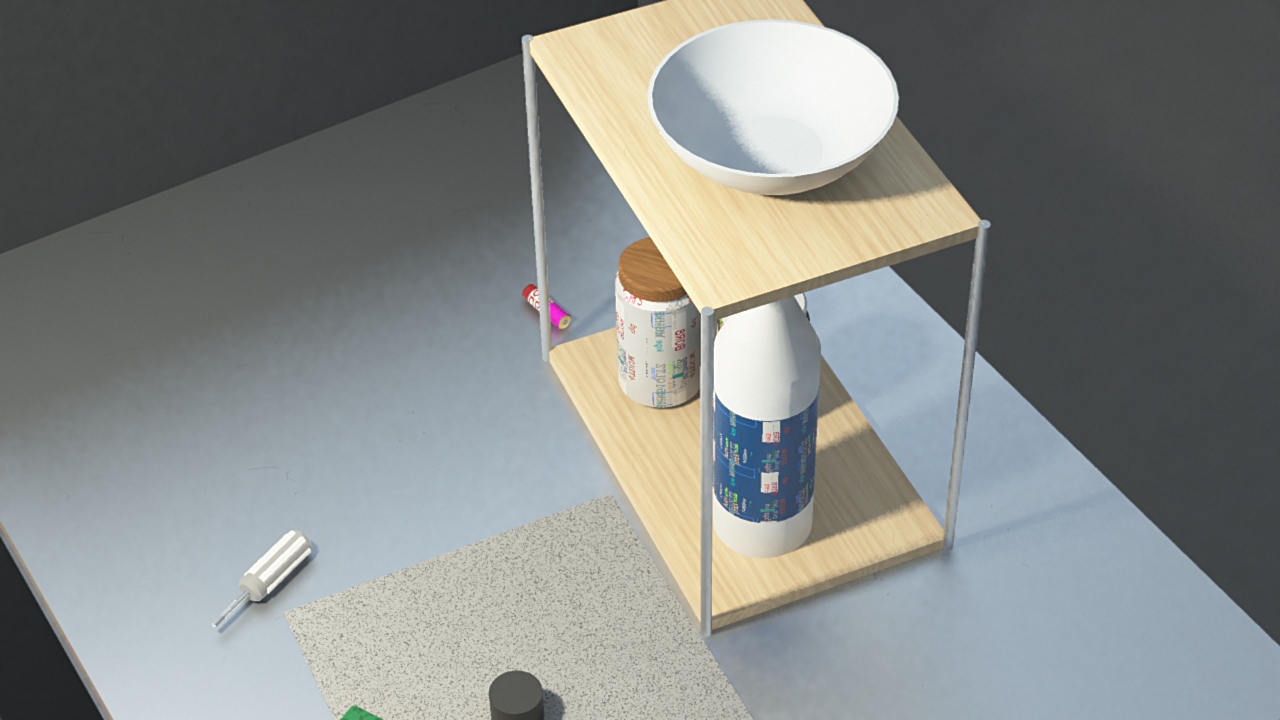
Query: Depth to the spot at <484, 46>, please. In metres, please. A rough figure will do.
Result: approx. 2.2 metres
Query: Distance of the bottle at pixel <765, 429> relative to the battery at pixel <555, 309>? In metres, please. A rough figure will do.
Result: approx. 0.3 metres
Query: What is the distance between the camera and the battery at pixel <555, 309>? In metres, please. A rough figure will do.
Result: approx. 2.0 metres
